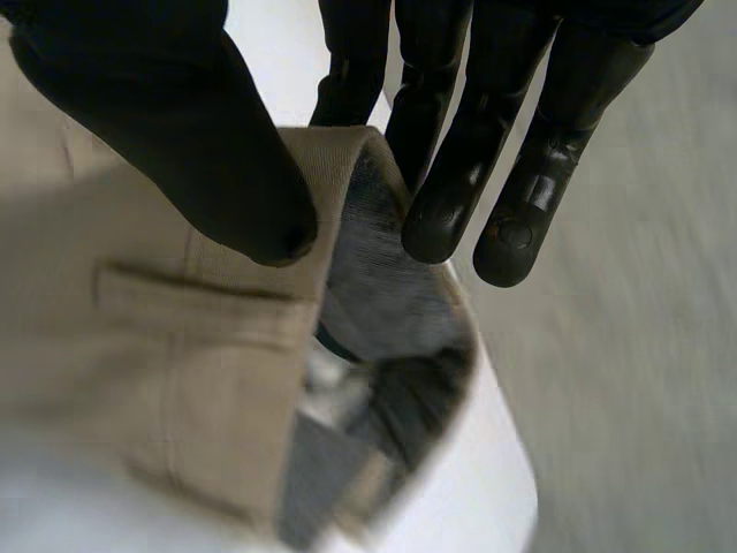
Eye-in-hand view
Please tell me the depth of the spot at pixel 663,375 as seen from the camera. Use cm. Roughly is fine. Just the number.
59
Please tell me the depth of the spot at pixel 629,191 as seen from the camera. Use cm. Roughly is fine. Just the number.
58
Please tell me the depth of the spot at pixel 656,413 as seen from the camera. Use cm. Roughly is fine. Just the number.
60
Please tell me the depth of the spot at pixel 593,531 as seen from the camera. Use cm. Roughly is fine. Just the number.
66
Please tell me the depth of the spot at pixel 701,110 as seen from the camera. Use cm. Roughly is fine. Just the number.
53
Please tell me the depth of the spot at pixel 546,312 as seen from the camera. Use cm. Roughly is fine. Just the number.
65
